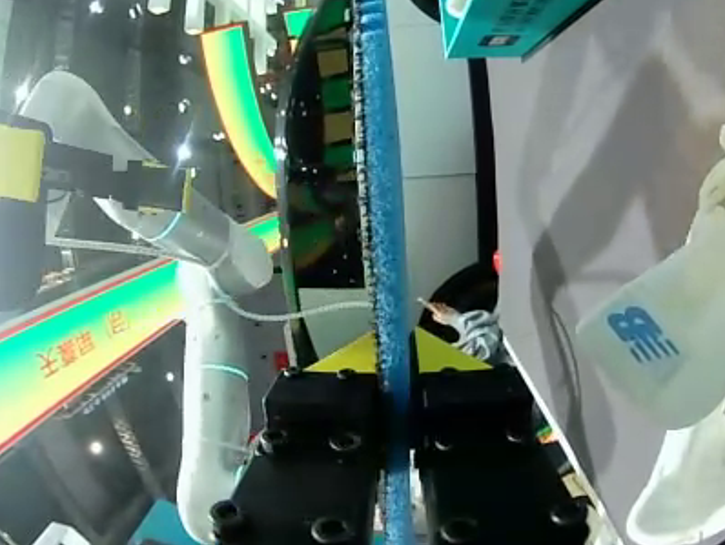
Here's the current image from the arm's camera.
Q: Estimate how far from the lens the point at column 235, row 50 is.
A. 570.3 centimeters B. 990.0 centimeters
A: A
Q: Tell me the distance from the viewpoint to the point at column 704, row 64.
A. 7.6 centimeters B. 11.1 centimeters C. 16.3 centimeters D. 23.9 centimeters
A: C
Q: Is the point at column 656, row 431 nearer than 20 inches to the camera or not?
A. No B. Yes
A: B
